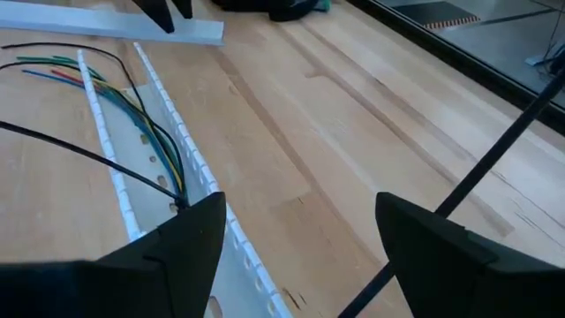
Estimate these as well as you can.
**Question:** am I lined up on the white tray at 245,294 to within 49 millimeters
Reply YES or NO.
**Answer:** NO

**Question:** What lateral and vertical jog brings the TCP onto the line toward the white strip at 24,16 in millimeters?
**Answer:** 319 left, 96 up

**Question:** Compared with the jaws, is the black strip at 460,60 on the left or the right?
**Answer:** right

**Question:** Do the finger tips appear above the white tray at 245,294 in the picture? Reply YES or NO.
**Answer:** YES

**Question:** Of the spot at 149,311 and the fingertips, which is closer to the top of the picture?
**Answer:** the fingertips

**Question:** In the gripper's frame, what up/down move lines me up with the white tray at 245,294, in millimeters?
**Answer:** 81 down

